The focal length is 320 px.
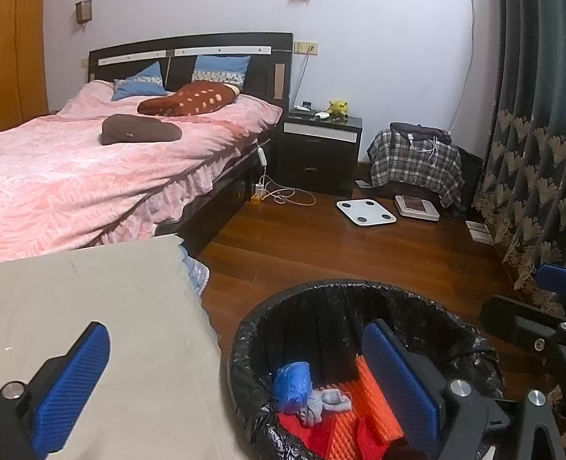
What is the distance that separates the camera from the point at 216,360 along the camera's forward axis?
0.337m

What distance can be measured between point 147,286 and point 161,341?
111 millimetres

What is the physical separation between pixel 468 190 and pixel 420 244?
0.693 m

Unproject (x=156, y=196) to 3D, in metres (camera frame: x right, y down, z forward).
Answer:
(-0.419, -0.114, 0.985)

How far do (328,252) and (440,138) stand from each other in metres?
1.160

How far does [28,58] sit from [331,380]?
3.852 metres

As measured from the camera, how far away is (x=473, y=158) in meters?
1.838

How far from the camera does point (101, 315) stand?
360 millimetres

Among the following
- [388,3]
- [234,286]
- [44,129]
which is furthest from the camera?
[388,3]

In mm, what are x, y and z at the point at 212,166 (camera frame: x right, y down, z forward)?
(-303, -278, 1332)

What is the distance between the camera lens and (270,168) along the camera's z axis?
2.022 metres

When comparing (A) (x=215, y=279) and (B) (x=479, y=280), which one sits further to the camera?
(B) (x=479, y=280)

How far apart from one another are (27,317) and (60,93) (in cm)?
342.2

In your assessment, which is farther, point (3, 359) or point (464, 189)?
point (464, 189)

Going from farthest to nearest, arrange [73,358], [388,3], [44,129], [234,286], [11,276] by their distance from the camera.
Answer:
[388,3]
[44,129]
[234,286]
[11,276]
[73,358]

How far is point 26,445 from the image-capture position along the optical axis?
0.038m

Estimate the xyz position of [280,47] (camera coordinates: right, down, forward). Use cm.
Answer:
(2.6, -127.6, 194.9)

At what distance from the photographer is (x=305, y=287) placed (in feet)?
1.462

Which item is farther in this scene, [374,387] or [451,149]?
[451,149]

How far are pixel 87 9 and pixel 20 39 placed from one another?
2.928 feet

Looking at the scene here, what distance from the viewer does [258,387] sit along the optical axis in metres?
0.271

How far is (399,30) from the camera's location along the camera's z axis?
1.722 m

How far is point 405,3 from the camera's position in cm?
161.8
